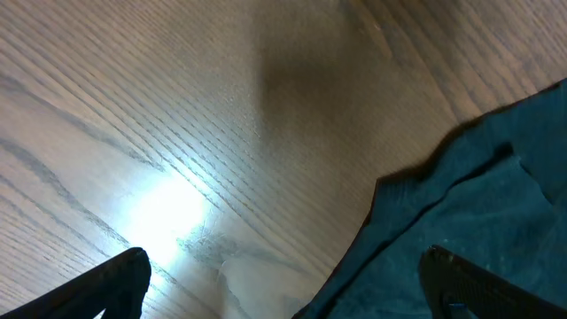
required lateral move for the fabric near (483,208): Right
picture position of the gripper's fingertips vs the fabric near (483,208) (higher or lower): Lower
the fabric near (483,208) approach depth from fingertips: 141 millimeters
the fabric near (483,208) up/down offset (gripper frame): 80 millimeters down
